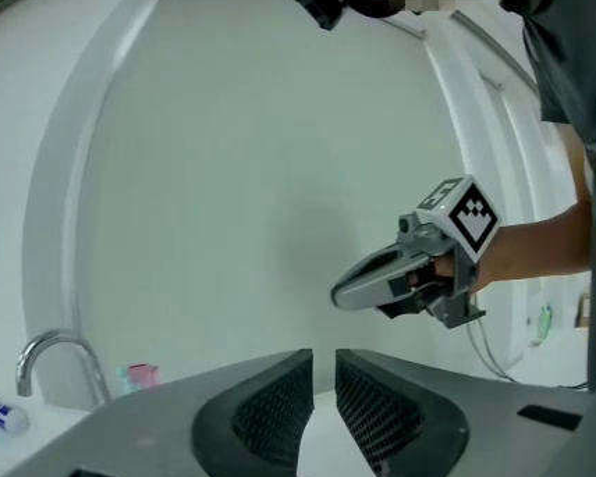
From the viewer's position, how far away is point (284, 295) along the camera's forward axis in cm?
56.6

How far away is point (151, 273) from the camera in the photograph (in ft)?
1.667

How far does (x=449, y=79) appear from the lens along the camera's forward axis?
30.93 inches

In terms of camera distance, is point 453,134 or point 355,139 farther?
point 453,134

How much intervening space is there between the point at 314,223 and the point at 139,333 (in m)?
0.584

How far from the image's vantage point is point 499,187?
72.3 centimetres

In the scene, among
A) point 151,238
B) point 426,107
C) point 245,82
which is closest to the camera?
point 151,238

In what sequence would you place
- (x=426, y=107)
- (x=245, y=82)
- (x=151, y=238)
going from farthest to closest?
(x=426, y=107) > (x=245, y=82) > (x=151, y=238)

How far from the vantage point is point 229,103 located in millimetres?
583

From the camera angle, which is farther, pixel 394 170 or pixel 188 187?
pixel 394 170

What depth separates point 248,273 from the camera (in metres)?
0.555

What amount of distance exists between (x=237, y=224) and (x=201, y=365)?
16.03 inches

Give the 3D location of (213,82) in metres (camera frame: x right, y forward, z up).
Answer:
(-0.280, 0.579, 0.504)

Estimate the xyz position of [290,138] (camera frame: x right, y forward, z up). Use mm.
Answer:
(-26, 605, 303)

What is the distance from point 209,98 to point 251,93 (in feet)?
0.429

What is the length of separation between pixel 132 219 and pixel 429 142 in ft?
3.430

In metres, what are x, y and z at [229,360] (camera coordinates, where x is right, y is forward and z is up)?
(-0.198, 0.526, -0.340)

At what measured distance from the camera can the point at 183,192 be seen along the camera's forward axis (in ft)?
1.775

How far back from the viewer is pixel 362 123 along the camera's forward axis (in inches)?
25.74

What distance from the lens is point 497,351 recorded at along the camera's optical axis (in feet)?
2.115

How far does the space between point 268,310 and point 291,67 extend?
31.74 inches

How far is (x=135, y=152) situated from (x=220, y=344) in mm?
603

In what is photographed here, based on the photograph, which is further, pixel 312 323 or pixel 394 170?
pixel 394 170
